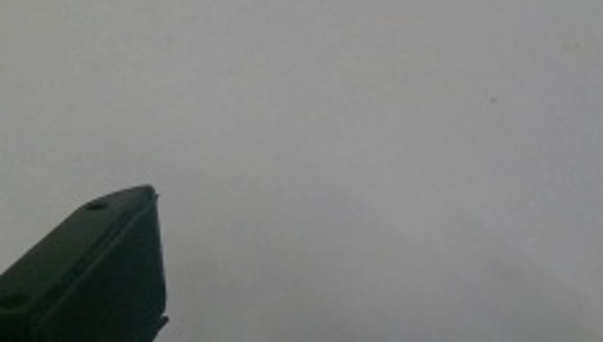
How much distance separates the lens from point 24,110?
168mm

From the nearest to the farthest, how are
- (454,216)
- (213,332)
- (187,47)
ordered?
(213,332) → (454,216) → (187,47)

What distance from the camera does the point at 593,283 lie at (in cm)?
15.0

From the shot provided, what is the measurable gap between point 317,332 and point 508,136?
93 mm

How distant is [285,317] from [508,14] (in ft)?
0.506

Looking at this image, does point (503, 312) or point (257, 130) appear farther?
point (257, 130)

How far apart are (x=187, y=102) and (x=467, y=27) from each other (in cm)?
11.0

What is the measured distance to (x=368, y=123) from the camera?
177 millimetres

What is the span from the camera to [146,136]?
0.167 meters

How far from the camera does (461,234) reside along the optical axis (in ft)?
0.510

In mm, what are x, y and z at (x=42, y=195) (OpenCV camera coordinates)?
(-67, 6, 152)

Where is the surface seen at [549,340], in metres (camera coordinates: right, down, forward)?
(0.064, 0.043, 0.139)

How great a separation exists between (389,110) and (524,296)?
0.071m

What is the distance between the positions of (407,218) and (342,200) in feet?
0.062

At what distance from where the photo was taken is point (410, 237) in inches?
6.05

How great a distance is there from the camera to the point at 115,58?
7.26 inches

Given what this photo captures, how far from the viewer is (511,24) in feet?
0.706

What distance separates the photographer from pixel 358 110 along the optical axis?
0.591 feet

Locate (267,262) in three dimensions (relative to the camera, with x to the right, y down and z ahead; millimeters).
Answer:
(-8, 24, 146)

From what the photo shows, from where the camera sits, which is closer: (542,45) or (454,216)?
(454,216)

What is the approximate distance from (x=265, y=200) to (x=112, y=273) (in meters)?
0.081

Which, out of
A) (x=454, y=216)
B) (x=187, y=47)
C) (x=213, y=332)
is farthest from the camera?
(x=187, y=47)

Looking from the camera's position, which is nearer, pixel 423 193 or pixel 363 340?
pixel 363 340
